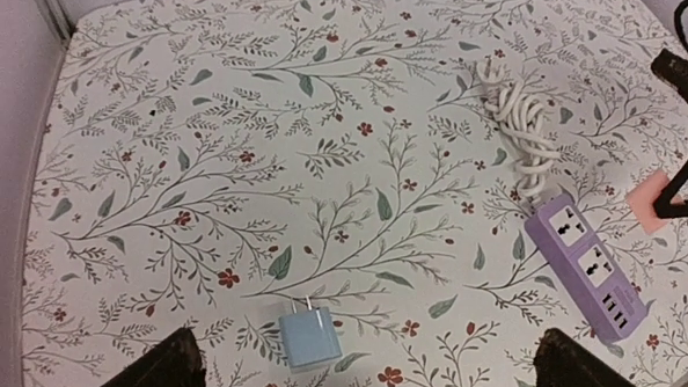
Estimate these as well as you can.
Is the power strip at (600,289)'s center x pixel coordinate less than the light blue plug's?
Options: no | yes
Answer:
no
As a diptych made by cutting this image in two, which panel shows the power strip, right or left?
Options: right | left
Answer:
right
